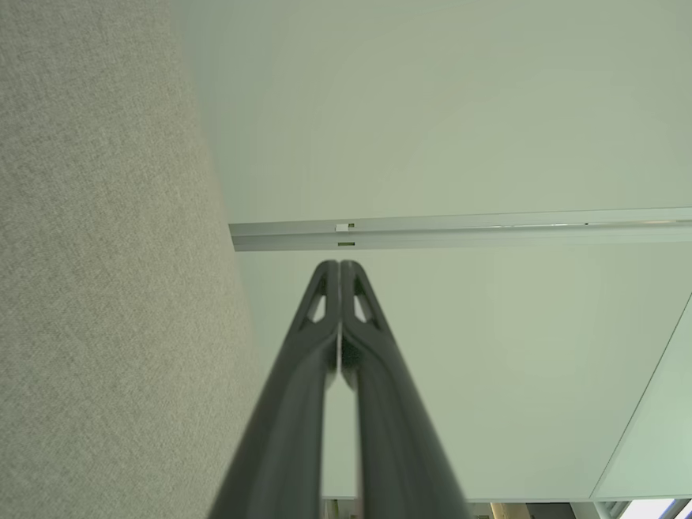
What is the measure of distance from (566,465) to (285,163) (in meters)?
1.099

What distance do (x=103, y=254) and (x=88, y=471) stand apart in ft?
0.377

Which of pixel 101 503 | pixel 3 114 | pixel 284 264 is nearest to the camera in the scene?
pixel 3 114

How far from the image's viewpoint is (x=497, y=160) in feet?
2.093

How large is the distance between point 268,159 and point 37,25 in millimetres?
524

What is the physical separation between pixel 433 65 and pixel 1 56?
55.6 centimetres

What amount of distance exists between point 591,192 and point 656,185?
0.323 ft

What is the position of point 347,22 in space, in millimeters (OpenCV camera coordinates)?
(3, -352, 557)

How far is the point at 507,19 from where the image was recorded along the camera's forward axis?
1.745ft

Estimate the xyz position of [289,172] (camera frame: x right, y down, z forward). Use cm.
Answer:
(-10.2, -15.9, 68.9)

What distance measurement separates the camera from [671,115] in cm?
57.3

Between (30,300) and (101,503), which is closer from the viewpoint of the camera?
(30,300)

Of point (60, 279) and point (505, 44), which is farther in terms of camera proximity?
point (505, 44)

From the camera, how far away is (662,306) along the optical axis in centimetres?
79.2

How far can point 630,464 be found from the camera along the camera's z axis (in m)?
1.065

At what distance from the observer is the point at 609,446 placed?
1032 mm

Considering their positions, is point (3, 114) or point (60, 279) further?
point (60, 279)

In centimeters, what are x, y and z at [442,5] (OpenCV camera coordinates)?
(13.7, -36.0, 53.5)

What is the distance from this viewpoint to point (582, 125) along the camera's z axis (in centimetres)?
59.4

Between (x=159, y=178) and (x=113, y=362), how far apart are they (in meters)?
0.130

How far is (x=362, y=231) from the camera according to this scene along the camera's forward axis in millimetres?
739

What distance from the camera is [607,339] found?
0.844 meters

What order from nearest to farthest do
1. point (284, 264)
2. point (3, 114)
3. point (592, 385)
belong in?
point (3, 114)
point (284, 264)
point (592, 385)
